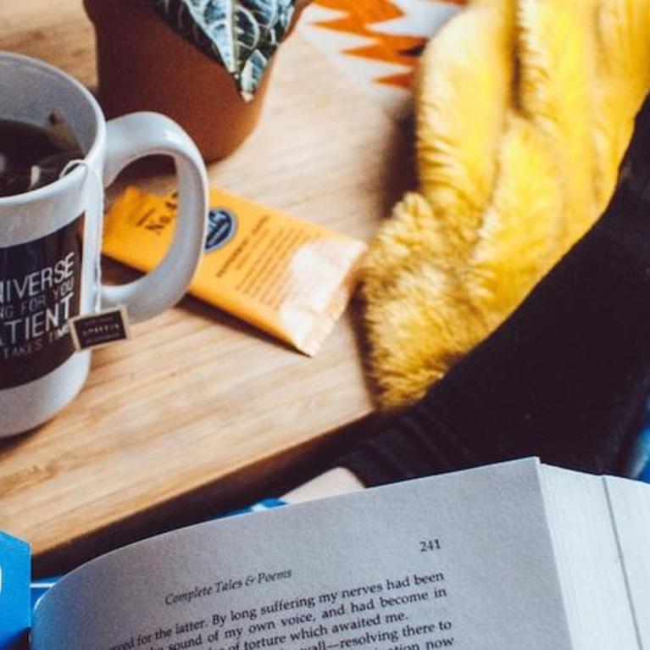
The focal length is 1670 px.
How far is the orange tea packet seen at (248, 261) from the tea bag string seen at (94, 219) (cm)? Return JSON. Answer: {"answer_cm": 13.6}
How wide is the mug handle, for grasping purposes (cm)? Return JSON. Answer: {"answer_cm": 4.0}
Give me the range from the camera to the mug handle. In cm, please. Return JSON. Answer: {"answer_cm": 65.0}
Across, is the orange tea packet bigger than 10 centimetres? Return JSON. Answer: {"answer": false}
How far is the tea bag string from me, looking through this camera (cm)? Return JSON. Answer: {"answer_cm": 61.5}
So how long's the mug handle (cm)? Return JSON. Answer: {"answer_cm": 7.7}
